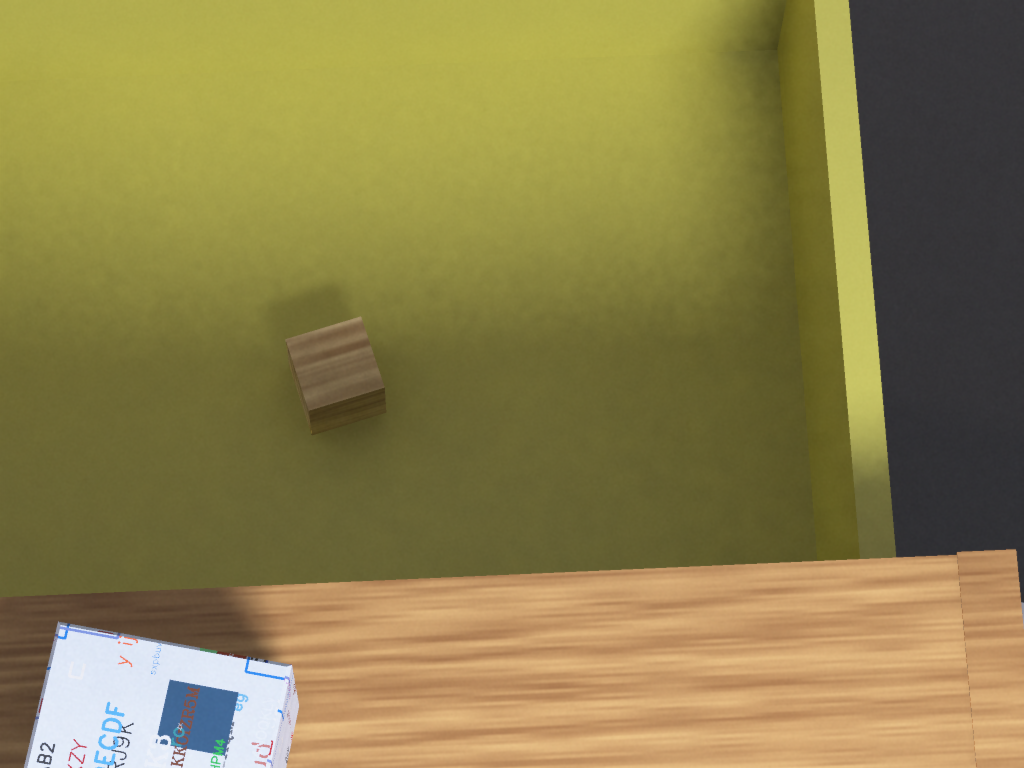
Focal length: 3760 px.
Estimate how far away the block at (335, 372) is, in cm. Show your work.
Real size ≈ 2.5 cm
Opposite edges: (321, 328), (351, 422)
Size in pixels = √((351 - 321)² + (422 - 328)²) = 99 px
Depth = focal length · real size / size in pixels = 3760 · 2.5 / 99 = 94.9 cm
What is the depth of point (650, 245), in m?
0.944
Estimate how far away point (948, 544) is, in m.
2.079
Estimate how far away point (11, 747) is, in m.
0.777
